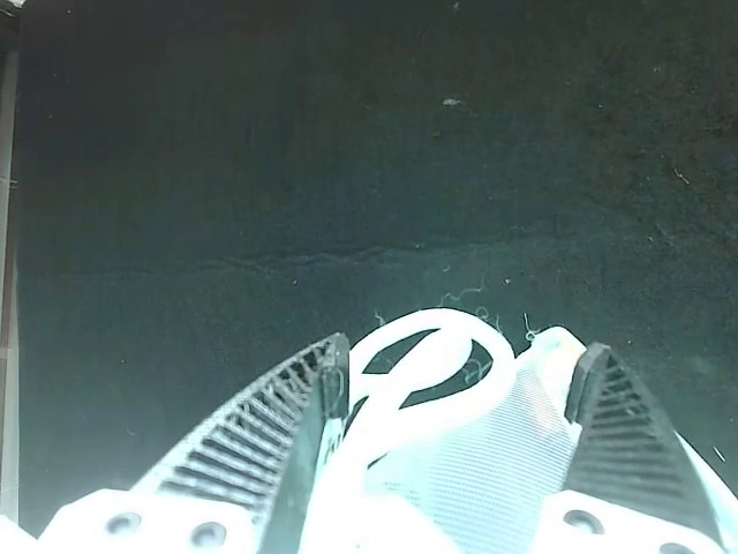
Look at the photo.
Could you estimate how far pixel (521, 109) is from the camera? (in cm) Approximately 30.0 centimeters
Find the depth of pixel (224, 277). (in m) Approximately 0.404 meters
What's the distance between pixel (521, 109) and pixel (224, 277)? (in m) Approximately 0.244 meters
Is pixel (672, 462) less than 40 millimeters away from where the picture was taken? No
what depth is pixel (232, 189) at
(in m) Approximately 0.411 meters
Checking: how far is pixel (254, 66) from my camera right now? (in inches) Approximately 16.1 inches
